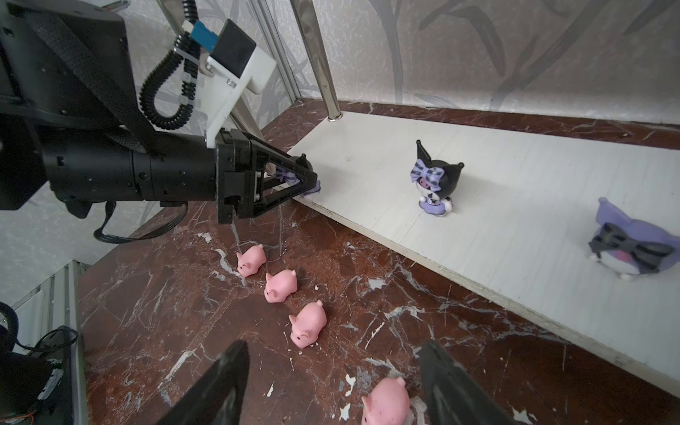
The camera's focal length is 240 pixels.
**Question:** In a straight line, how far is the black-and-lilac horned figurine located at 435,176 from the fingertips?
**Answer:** Roughly 17.3 cm

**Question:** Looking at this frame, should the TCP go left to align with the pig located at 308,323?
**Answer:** Yes

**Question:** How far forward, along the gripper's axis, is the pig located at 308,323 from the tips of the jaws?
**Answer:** Roughly 12.2 cm

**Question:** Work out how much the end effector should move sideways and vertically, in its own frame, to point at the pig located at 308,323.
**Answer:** Left: 2.2 cm, then down: 13.1 cm

